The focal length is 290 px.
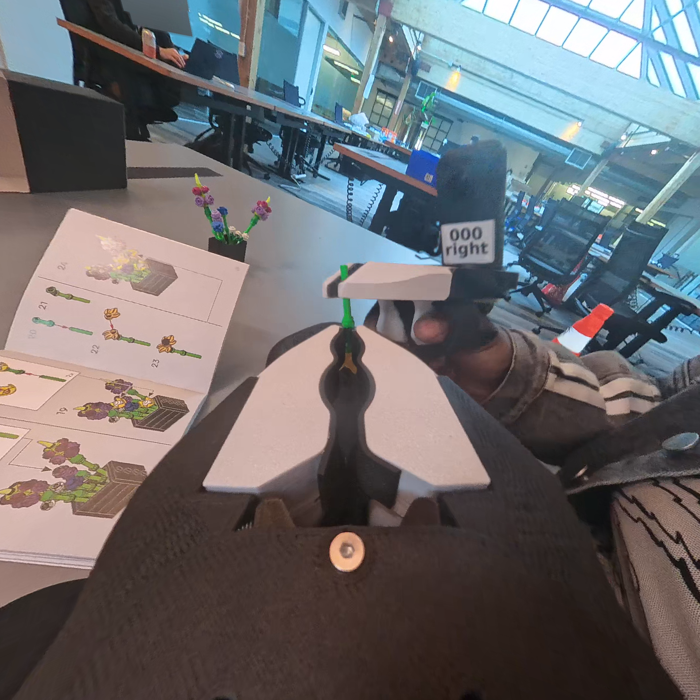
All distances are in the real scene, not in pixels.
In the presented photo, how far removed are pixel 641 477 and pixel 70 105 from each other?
61.3 centimetres

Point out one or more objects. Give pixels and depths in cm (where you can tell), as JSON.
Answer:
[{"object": "grey table", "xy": [303, 227], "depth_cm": 56.2}, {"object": "thin green stem", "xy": [345, 303], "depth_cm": 13.5}, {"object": "black pot", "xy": [227, 249]}, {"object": "open instruction booklet", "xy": [125, 341], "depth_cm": 19.3}]

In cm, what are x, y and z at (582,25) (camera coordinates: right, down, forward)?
(349.0, -486.8, 440.3)

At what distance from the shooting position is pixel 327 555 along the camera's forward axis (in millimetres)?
49

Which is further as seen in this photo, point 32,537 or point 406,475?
point 32,537

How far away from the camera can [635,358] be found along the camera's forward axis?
285.8 centimetres

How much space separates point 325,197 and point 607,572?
4.326 metres

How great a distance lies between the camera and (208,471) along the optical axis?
0.218ft

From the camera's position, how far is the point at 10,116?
286 millimetres

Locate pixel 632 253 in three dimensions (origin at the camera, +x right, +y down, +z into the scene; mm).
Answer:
(1930, -657, 2007)

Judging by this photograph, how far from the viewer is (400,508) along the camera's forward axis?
0.235 ft

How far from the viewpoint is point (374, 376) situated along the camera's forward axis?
0.095 metres

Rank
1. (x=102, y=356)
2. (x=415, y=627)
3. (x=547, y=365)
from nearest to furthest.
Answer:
(x=415, y=627)
(x=102, y=356)
(x=547, y=365)

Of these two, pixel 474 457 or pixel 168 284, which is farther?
pixel 168 284

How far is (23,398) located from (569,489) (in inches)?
14.05

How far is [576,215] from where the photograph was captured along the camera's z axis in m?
2.605

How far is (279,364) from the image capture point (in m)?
0.101

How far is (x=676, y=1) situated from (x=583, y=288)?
16.292 ft
